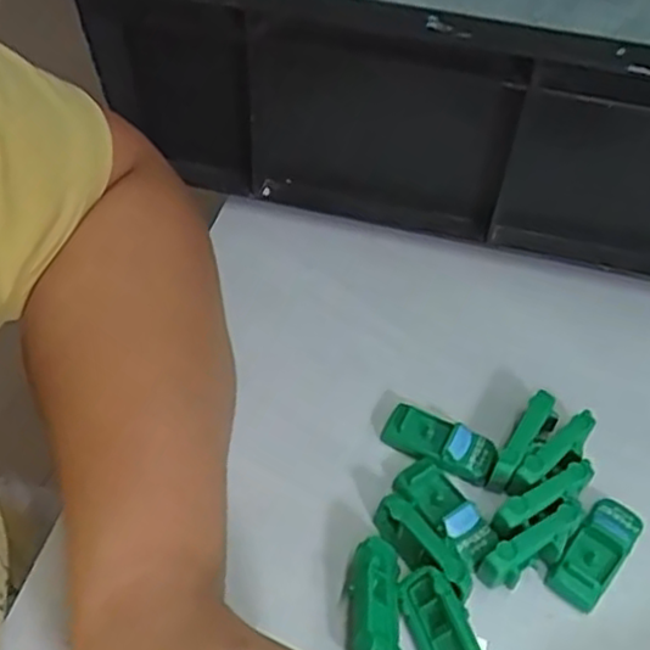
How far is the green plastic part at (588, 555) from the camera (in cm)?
31.2
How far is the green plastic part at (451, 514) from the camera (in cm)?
31.8
